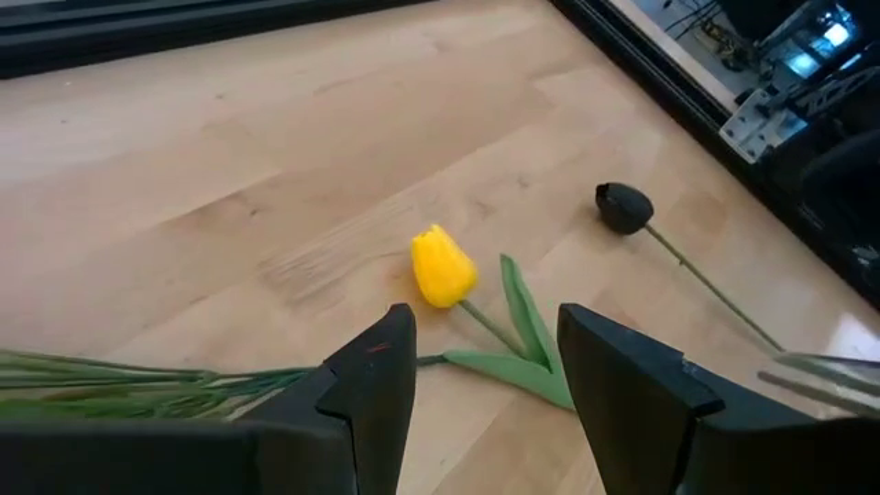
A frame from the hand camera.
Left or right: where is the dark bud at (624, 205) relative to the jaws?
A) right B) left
A) right
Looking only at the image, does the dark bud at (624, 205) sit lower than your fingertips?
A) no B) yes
A) no
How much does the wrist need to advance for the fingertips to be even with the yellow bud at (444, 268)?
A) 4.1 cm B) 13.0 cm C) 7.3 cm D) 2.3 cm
B) 13.0 cm
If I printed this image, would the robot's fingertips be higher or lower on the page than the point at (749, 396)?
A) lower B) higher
B) higher
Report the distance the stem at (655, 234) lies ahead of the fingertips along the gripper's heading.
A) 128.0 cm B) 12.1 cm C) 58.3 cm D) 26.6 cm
D) 26.6 cm
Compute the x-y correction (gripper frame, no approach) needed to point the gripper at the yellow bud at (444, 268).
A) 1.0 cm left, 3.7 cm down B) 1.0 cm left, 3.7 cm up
A) 1.0 cm left, 3.7 cm down
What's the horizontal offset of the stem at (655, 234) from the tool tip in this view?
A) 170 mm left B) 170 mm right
B) 170 mm right
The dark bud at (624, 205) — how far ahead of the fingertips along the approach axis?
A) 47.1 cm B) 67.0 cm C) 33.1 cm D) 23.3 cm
D) 23.3 cm
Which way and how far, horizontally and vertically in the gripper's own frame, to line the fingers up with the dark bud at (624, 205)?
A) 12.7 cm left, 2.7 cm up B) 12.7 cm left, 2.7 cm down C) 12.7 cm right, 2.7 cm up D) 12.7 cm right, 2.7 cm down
D) 12.7 cm right, 2.7 cm down
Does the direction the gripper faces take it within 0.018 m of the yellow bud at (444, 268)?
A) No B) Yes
A) No
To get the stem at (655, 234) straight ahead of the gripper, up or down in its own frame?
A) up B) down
B) down
